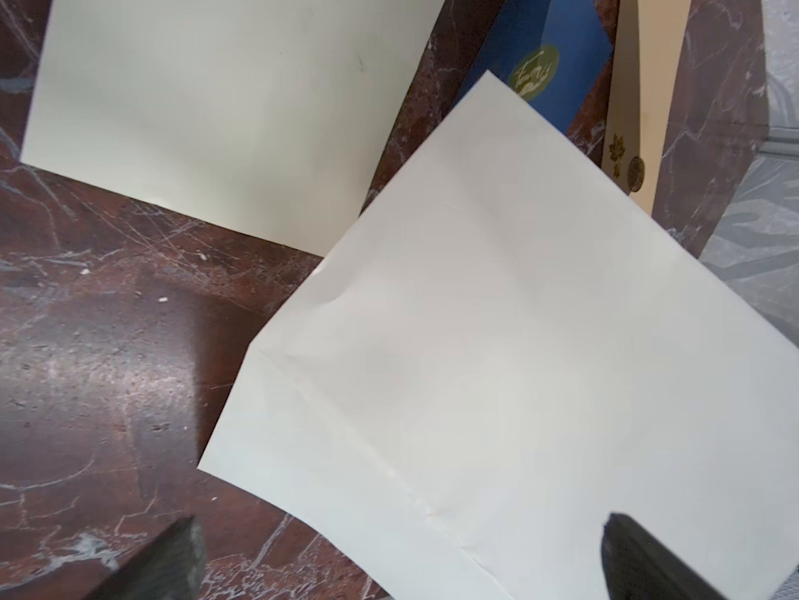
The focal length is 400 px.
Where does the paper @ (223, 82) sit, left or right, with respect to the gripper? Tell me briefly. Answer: My answer: left.
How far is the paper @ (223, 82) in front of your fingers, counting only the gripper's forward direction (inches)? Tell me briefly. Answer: Around 5.0 inches to go.
